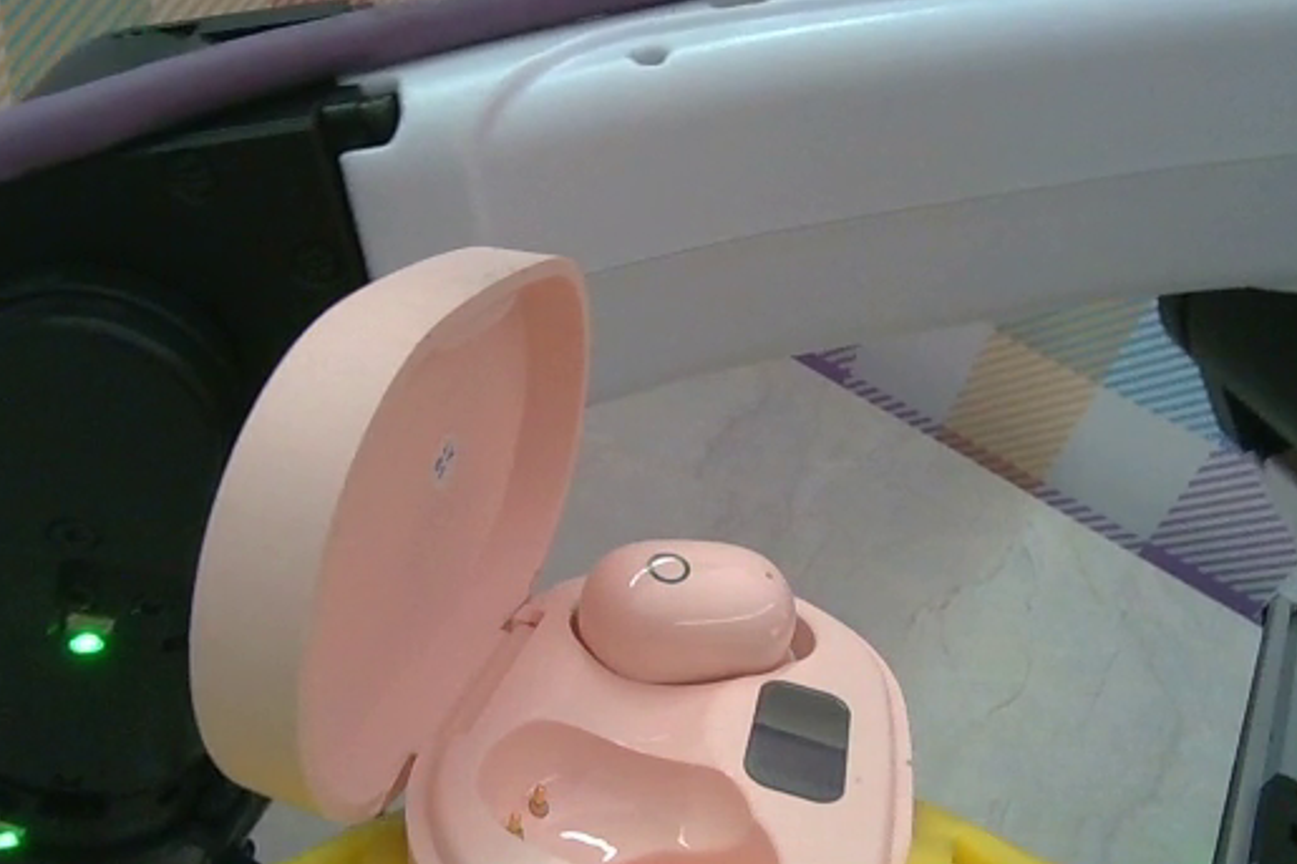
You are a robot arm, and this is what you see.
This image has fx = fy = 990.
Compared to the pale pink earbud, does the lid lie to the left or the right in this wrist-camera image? Left
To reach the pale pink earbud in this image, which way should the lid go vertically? Down
